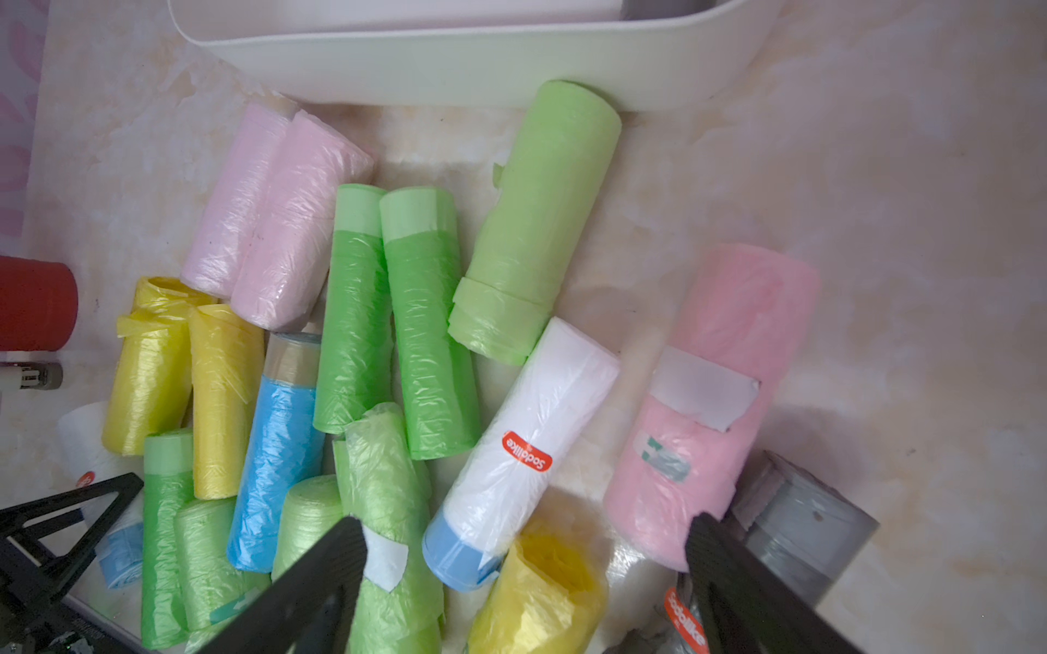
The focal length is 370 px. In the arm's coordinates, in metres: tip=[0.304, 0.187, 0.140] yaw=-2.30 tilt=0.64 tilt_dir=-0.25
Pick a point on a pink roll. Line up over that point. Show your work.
Pink roll: pixel (736, 339)
Spot straight below the gripper: (591, 442)
Offset right in the image ≈ 0.066 m
Offset up in the image ≈ 0.052 m
Image right, in the arm's axes = (cos(yaw), sin(yaw)) = (cos(-2.30), sin(-2.30)) = (-0.666, -0.746)
Image up, in the arm's axes = (-sin(yaw), cos(yaw)) = (0.746, -0.666)
Move = offset right × image right + offset up × image up = 0.066 × (-0.666, -0.746) + 0.052 × (0.746, -0.666) = (-0.005, -0.084) m
Goal = tip + move = (0.304, 0.187) + (-0.005, -0.084) = (0.299, 0.103) m
Length of the move = √((-0.005)² + (-0.084)²) = 0.084 m
Already lined up (within 0.02 m)? 0.084 ≥ 0.02, so no
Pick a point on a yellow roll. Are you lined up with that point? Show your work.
Yellow roll: pixel (223, 337)
Spot straight below the gripper: (591, 442)
Offset right in the image ≈ -0.250 m
Offset up in the image ≈ 0.058 m
Image right, in the arm's axes = (cos(yaw), sin(yaw)) = (cos(-2.30), sin(-2.30)) = (-0.666, -0.746)
Image up, in the arm's axes = (-sin(yaw), cos(yaw)) = (0.746, -0.666)
Move = offset right × image right + offset up × image up = -0.250 × (-0.666, -0.746) + 0.058 × (0.746, -0.666) = (0.210, 0.148) m
Goal = tip + move = (0.304, 0.187) + (0.210, 0.148) = (0.514, 0.335) m
Length of the move = √(0.210² + 0.148²) = 0.257 m
Lined up (within 0.02 m)? 0.257 ≥ 0.02, so no
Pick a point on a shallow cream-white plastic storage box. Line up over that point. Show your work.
Shallow cream-white plastic storage box: pixel (656, 64)
Spot straight below the gripper: (591, 442)
Offset right in the image ≈ 0.038 m
Offset up in the image ≈ 0.165 m
Image right, in the arm's axes = (cos(yaw), sin(yaw)) = (cos(-2.30), sin(-2.30)) = (-0.666, -0.746)
Image up, in the arm's axes = (-sin(yaw), cos(yaw)) = (0.746, -0.666)
Move = offset right × image right + offset up × image up = 0.038 × (-0.666, -0.746) + 0.165 × (0.746, -0.666) = (0.098, -0.138) m
Goal = tip + move = (0.304, 0.187) + (0.098, -0.138) = (0.402, 0.049) m
Length of the move = √(0.098² + (-0.138)²) = 0.169 m
Already lined up (within 0.02 m)? 0.169 ≥ 0.02, so no
